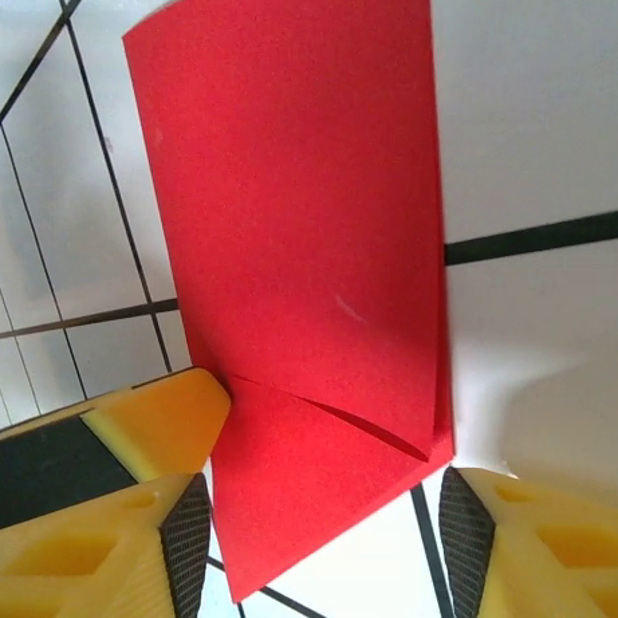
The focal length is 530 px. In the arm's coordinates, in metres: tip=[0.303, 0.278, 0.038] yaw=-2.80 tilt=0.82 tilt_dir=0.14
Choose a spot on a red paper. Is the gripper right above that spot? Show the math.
Red paper: at (284, 95)
Going straight down, the gripper lands at: (413, 440)
Gap right in the image ≈ -0.034 m
Gap up in the image ≈ 0.068 m
Image right, in the arm's axes = (cos(yaw), sin(yaw)) = (cos(-2.80), sin(-2.80)) = (-0.942, -0.335)
Image up, in the arm's axes = (-sin(yaw), cos(yaw)) = (0.335, -0.942)
Move = gap right × image right + gap up × image up = -0.034 × (-0.942, -0.335) + 0.068 × (0.335, -0.942) = (0.055, -0.053) m
Target = tip + move = (0.303, 0.278) + (0.055, -0.053) = (0.358, 0.225) m
Distance to move = √(0.055² + (-0.053)²) = 0.076 m
Lined up (within 0.02 m)? 0.076 ≥ 0.02, so no
